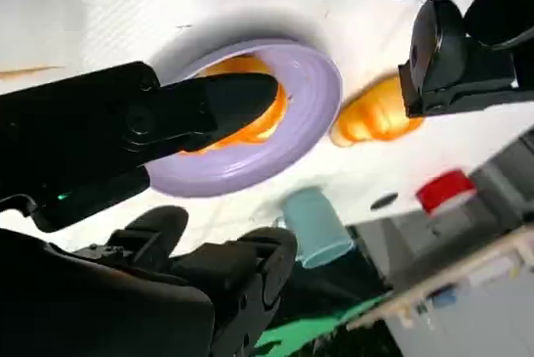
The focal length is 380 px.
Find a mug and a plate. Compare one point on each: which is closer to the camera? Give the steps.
Mug: pixel (314, 227), depth: about 52.9 cm
Plate: pixel (304, 110), depth: about 37.7 cm
Comparison: 37.7 < 52.9
Answer: plate
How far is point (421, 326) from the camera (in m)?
2.071
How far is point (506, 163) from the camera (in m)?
1.486
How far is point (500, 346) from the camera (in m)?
1.715
